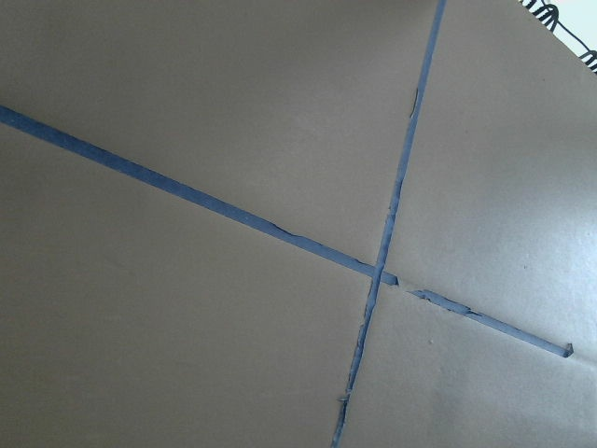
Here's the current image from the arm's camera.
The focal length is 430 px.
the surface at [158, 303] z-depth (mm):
297
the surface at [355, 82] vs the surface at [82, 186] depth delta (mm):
121
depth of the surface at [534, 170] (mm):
523
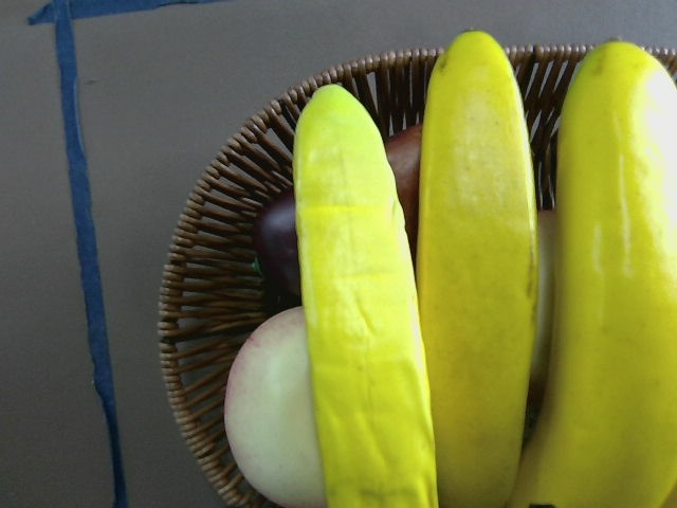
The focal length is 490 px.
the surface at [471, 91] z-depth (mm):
154
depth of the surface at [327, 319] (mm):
142
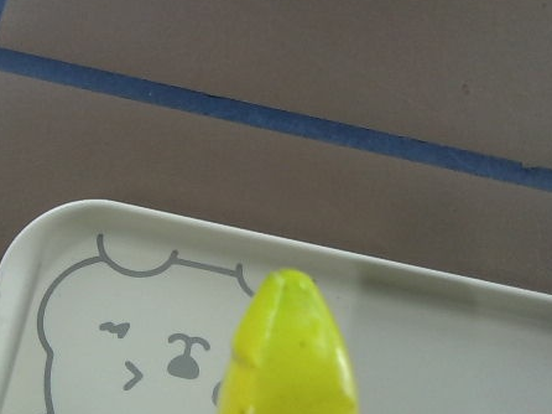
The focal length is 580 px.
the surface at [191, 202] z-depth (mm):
228
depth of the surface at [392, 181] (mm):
242
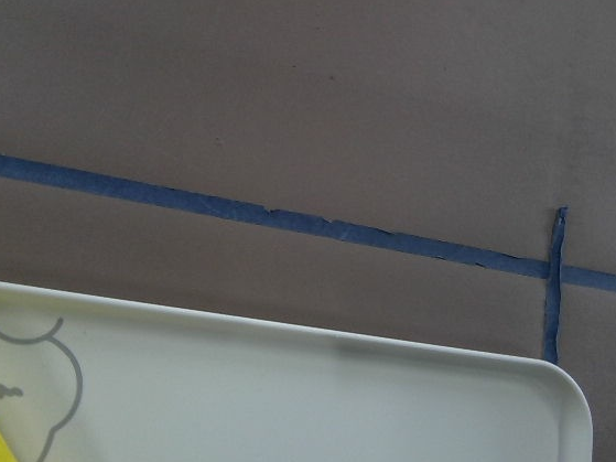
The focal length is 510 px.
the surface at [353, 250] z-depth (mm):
262
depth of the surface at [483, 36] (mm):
303
